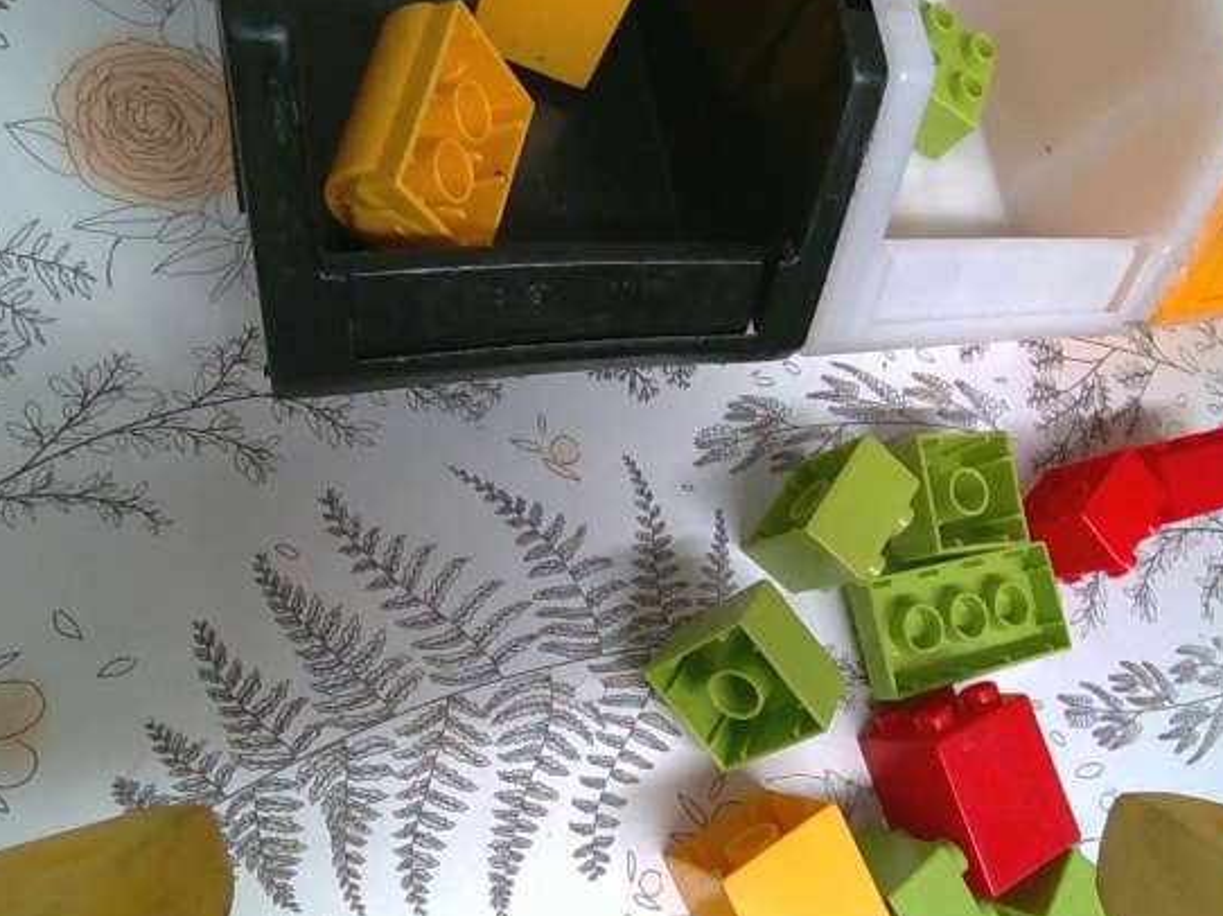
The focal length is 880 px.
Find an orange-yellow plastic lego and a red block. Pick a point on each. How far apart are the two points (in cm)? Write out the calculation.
Orange-yellow plastic lego: at (441, 120), depth: about 18.8 cm
Red block: at (962, 765), depth: about 20.5 cm
Difference across the image: about 18.6 cm
Depth difference = 20.5 - 18.8 = 1.7 cm
Distance = sqrt(difference across the image^2 + depth difference^2) = sqrt(18.6^2 + 1.7^2) = 18.7 cm
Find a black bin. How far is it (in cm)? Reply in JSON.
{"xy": [680, 188], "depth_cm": 23.4}
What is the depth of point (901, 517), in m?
0.215
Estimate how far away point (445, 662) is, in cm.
19.7
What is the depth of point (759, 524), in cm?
23.3
